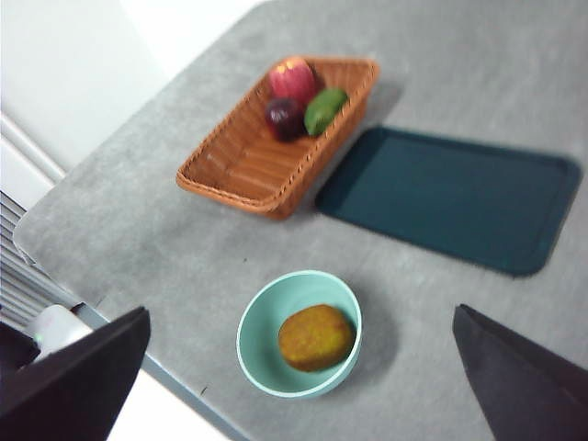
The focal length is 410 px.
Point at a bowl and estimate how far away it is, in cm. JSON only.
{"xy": [259, 321], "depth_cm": 40.8}
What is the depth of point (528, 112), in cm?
51.5
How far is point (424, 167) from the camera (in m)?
0.511
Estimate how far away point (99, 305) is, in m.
0.552
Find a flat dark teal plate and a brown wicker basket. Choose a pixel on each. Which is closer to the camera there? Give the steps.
Flat dark teal plate: pixel (450, 197), depth ~ 47.1 cm
Brown wicker basket: pixel (247, 165), depth ~ 61.5 cm
Comparison: 47.1 < 61.5
Answer: flat dark teal plate
